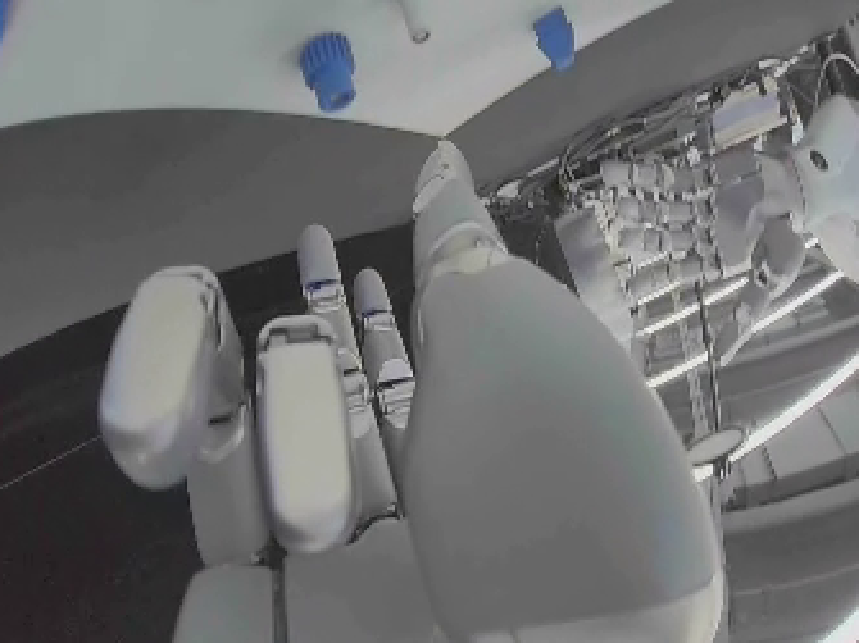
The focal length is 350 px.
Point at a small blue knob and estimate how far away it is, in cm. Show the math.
Position in the image: (326, 62)
Edges: (328, 34), (328, 111)
Span in the image = 111 - 34 = 77 px
Physical span: about 2.4 cm
Depth = focal length * physical span / span in the image = 350 * 2.4 / 77 = 10.9 cm
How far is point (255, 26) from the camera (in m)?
0.090
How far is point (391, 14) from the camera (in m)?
0.118
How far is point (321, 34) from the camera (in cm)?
11.1
